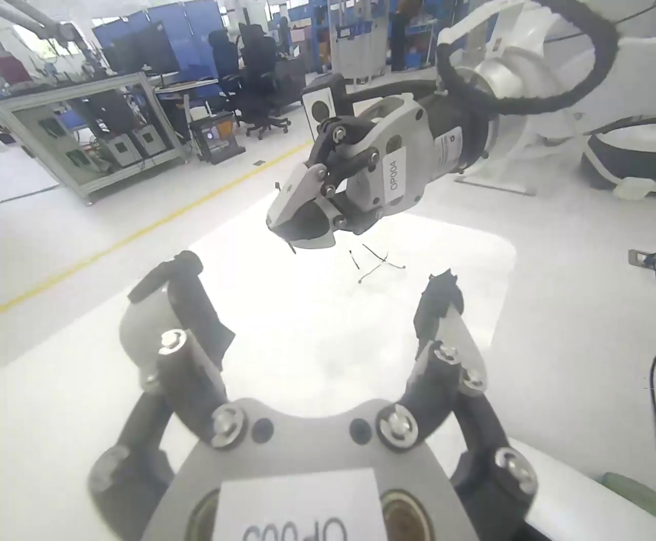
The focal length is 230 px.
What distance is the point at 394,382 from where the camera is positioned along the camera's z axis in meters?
0.28

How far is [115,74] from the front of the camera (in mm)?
2302

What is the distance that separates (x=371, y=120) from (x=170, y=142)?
134.64 inches

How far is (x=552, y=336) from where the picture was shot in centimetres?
88.8

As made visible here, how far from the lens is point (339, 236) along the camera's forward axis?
1.604 feet

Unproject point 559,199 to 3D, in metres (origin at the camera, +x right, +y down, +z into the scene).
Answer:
(1.567, -0.444, 1.465)

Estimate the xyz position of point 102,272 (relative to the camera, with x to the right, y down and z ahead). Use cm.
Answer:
(-150.6, 2.4, 161.3)

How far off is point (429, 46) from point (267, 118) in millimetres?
3541

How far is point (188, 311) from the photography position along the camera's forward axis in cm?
9.1

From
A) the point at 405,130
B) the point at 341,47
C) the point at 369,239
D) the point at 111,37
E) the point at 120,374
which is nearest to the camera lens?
the point at 405,130

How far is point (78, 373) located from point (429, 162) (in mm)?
538

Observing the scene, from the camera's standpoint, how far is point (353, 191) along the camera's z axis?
0.549 ft

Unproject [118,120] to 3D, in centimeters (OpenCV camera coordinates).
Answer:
(-214.0, -160.6, 247.6)

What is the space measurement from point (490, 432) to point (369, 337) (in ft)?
0.88

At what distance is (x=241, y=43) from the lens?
9.276ft

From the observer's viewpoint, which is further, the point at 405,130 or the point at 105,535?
the point at 105,535

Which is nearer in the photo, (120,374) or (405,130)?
(405,130)

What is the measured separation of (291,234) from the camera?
167 mm

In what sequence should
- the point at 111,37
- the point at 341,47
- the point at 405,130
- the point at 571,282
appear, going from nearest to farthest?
1. the point at 405,130
2. the point at 571,282
3. the point at 111,37
4. the point at 341,47

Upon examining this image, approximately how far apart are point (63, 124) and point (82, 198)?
67.9 cm

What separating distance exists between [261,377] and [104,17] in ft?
13.58

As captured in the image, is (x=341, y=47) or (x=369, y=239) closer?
(x=369, y=239)

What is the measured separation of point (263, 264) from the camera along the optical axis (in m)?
0.46
